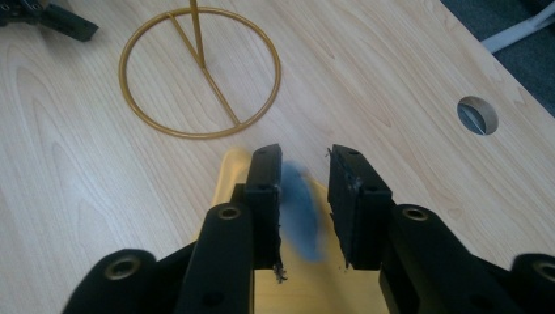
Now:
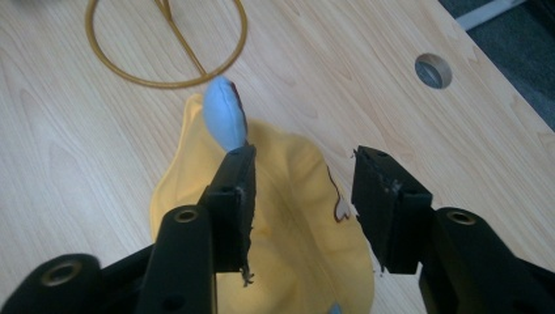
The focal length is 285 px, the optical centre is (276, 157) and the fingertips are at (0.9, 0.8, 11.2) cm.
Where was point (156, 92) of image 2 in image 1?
[188, 143]
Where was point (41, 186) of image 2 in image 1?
[68, 248]
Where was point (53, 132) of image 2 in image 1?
[82, 189]
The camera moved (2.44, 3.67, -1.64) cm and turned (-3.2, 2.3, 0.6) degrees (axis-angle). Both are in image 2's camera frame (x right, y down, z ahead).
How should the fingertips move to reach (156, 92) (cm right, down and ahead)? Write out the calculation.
Same point in image 1: (188, 143)
Lens distortion: small
Without the rotation = (188, 143) rotated by (3.2, -2.3, -0.6) degrees = (175, 128)
Parallax in y = 128 - 92 = 36 px
Pixels from centre = 128 - 157 = -29 px
Depth = (focal length * move down - pixels from centre * move ahead) / parallax = (285 * 3.67 - (-29) * (-1.64)) / 36 = (1045.95 - 47.56) / 36 = 998.39 / 36 = 27.7 cm
Right of the camera = (x - centre x) * depth / focal length = (156 - 276) * 27.7 / 285 = -11.7 cm
Down from the camera = (y - centre y) * depth / focal length = (92 - 157) * 27.7 / 285 = -6.3 cm
Offset = (right, down, depth) - fingertips = (-11.7, -6.3, 27.7) - (0.9, 0.8, 11.2) = (-12.6, -7.1, 16.5) cm
Between the fingers? no
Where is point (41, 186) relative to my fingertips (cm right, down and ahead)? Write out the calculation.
Same point in image 1: (68, 248)
Lens distortion: small
Without the rotation = (68, 248) rotated by (3.2, -2.3, -0.6) degrees = (55, 235)
Parallax in y = 235 - 186 = 49 px
Pixels from centre = 235 - 157 = 78 px
Depth = (focal length * move down - pixels from centre * move ahead) / parallax = (285 * 3.67 - 78 * (-1.64)) / 49 = (1045.95 - (-127.92)) / 49 = 1173.87 / 49 = 24.0 cm
Right of the camera ≈ -20.0 cm
Down from the camera ≈ 2.5 cm
Offset = (right, down, depth) - fingertips = (-20.0, 2.5, 24.0) - (0.9, 0.8, 11.2) = (-20.9, 1.7, 12.8) cm
Between the fingers? no
